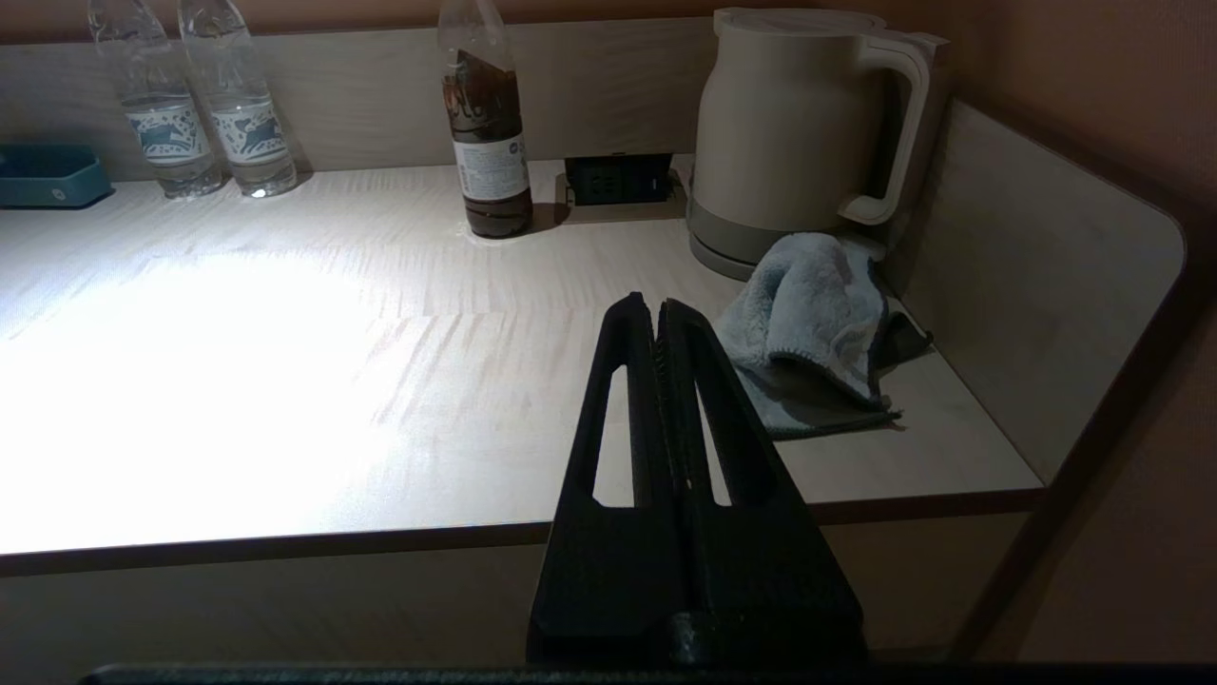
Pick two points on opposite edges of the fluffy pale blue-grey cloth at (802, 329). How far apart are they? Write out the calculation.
Physical size ≈ 12.7 cm
Edge pixels: (792, 234), (814, 435)
Size in pixels = √((814 − 792)² + (435 − 234)²) = 202 px
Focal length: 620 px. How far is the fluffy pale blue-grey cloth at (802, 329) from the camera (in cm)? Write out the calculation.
Distance from the camera = focal length × physical size / size in pixels = 620 × 12.7 / 202 = 39.0 cm
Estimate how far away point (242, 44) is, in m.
0.62
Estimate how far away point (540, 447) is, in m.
0.38
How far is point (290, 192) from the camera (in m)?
0.69
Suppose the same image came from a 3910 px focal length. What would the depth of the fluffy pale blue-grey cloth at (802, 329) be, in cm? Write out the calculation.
Distance from the camera = focal length × physical size / size in pixels = 3910 × 12.7 / 202 = 245.8 cm
